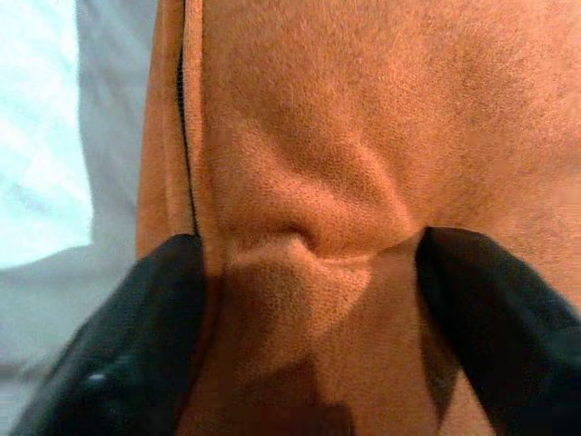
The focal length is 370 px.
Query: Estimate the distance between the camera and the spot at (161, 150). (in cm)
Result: 10 centimeters.
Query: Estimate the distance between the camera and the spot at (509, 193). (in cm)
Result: 10 centimeters.
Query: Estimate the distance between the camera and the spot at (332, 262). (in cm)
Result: 9 centimeters.
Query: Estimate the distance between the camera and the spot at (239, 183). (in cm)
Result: 9 centimeters.
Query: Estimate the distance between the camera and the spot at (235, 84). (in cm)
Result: 8 centimeters.
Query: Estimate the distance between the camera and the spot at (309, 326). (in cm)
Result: 8 centimeters.
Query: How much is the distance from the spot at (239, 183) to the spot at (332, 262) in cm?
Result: 3 centimeters.
